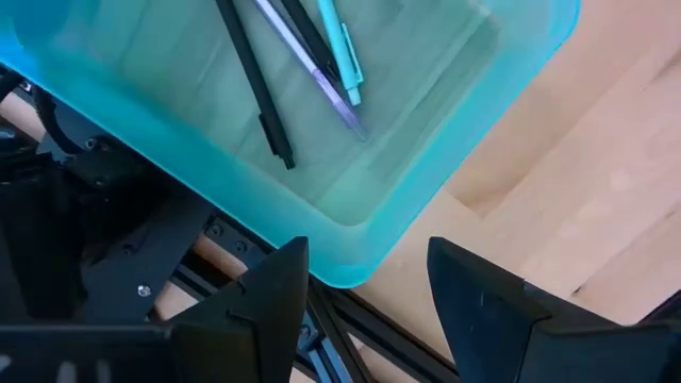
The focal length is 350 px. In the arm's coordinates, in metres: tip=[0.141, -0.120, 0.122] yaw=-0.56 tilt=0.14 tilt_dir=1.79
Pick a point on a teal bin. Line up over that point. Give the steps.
Teal bin: pixel (133, 59)
Spot straight below the gripper: (377, 173)
Gap right in the picture ≈ -0.172 m
Gap up in the picture ≈ 0.080 m
Picture right, in the arm's axes = (cos(yaw), sin(yaw)) = (cos(-0.56), sin(-0.56)) = (0.847, -0.531)
Picture up, in the arm's axes = (-sin(yaw), cos(yaw)) = (0.531, 0.847)
Move = gap right * picture right + gap up * picture up = -0.172 * (0.847, -0.531) + 0.080 * (0.531, 0.847) = (-0.103, 0.159) m
New position = tip + move = (0.141, -0.120) + (-0.103, 0.159) = (0.038, 0.039) m
Distance to move = sqrt((-0.103)^2 + 0.159^2) = 0.189 m
Lined up to begin with (within 0.02 m)? 0.189 >= 0.02, so no
